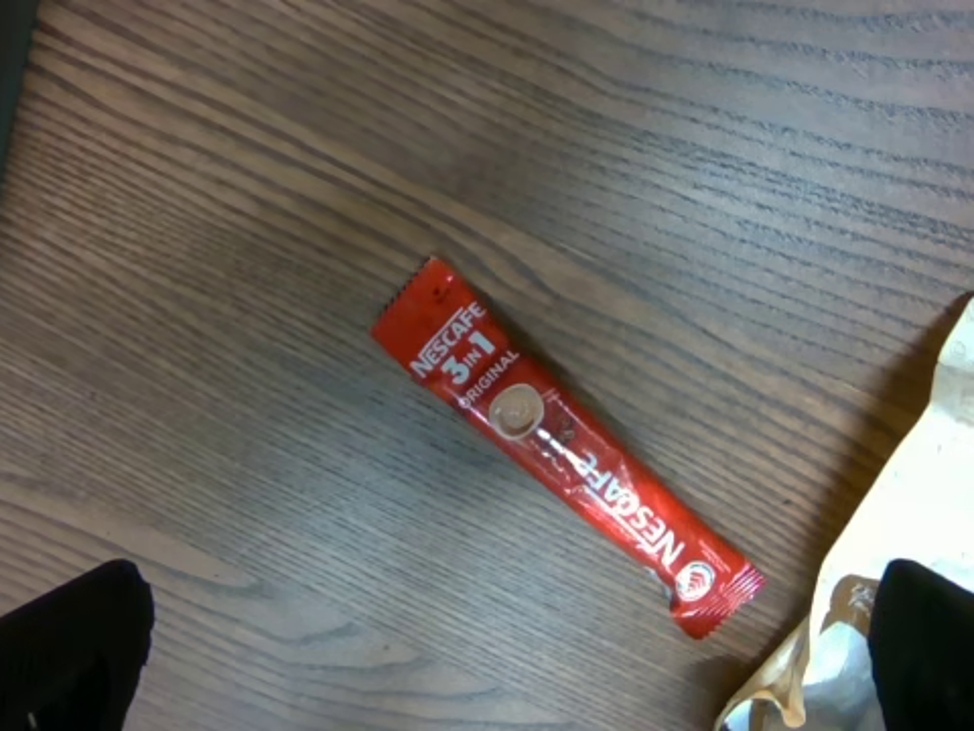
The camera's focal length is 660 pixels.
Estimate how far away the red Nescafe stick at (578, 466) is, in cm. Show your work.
Physical span ~ 15.5 cm
Edges: (401, 292), (727, 614)
Apparent span = sqrt((727 - 401)**2 + (614 - 292)**2) = 458 px
Distance from the camera = focal length * physical span / apparent span = 660 * 15.5 / 458 = 22.3 cm
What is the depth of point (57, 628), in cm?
7.5
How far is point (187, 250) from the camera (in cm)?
21.7
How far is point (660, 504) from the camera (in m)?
0.218
